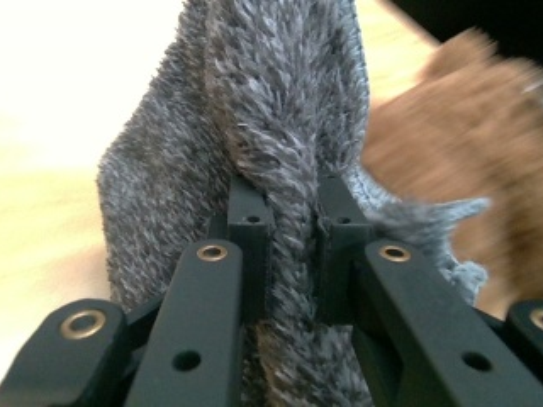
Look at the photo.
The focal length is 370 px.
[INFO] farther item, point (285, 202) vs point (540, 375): point (285, 202)
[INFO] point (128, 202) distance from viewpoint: 137 mm
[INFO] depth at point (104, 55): 300 mm
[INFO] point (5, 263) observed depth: 182 mm
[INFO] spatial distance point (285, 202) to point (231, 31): 46 mm
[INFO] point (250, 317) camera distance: 88 mm
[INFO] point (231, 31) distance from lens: 93 mm
